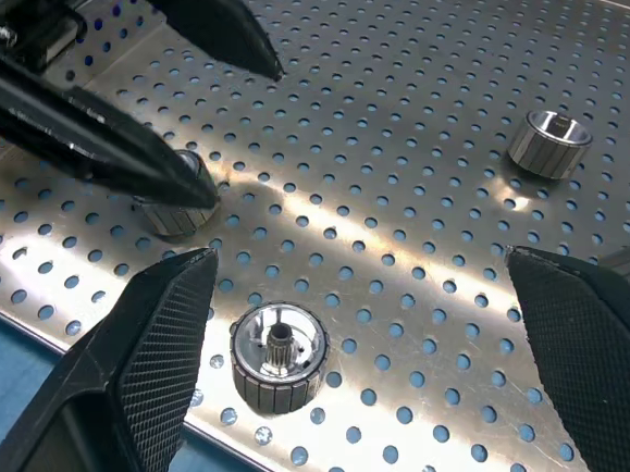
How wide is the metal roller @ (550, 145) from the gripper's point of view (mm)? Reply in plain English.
The metal roller @ (550, 145): about 36 millimeters.
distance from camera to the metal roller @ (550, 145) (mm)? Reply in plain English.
Its depth is about 225 millimeters.
